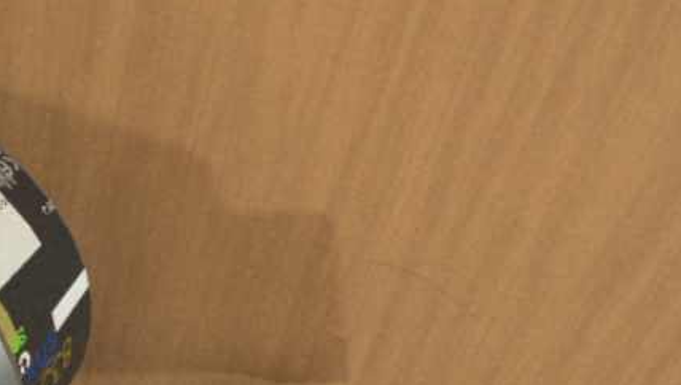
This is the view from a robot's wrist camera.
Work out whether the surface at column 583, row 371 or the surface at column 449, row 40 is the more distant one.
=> surface at column 583, row 371
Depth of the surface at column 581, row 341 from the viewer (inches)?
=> 5
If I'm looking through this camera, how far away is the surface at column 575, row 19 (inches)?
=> 4
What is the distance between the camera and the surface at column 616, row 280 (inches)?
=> 5
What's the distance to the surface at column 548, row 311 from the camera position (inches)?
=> 5
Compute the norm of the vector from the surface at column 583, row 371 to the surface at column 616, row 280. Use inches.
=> 1
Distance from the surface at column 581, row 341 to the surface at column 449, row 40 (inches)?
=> 3
